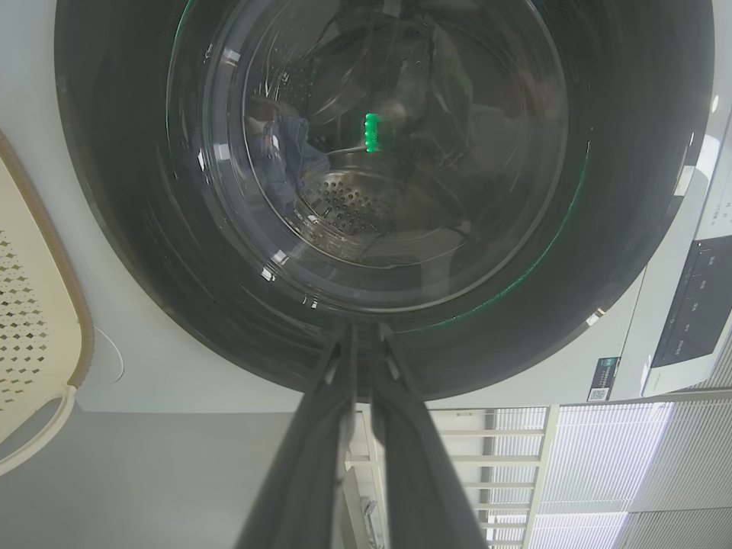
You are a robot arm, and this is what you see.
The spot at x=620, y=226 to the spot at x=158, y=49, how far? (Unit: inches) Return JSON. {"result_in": 15.9}
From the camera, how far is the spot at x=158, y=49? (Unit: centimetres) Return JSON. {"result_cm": 29.9}
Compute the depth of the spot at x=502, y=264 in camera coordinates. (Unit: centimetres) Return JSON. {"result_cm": 36.0}
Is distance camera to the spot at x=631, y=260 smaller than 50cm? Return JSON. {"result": true}
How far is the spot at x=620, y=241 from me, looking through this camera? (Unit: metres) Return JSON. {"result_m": 0.312}
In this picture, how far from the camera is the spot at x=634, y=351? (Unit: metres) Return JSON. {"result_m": 0.408}
